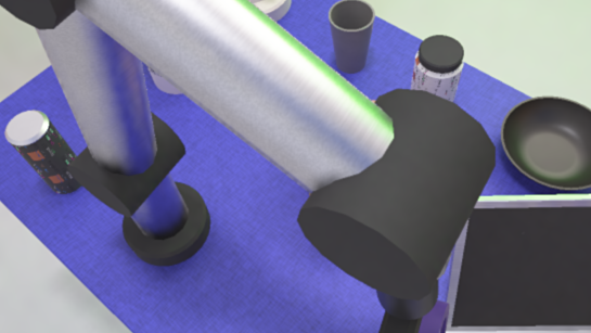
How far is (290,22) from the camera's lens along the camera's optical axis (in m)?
0.94

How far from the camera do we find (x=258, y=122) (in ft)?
0.95

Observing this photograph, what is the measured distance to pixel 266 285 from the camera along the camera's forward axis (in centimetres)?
70.4

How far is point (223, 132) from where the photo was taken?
0.83 m

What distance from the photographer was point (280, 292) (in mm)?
699

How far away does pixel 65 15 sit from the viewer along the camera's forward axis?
0.981ft

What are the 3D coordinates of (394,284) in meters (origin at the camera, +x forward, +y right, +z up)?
(0.314, 0.055, -0.066)

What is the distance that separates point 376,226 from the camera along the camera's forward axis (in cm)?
27.1

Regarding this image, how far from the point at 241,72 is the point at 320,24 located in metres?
0.68

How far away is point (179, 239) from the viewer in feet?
2.32

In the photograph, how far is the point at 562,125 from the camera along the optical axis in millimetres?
784

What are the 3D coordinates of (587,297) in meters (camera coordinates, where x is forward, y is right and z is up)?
(0.600, 0.317, -0.142)

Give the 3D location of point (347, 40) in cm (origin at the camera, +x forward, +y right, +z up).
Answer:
(79.8, 7.6, 18.3)
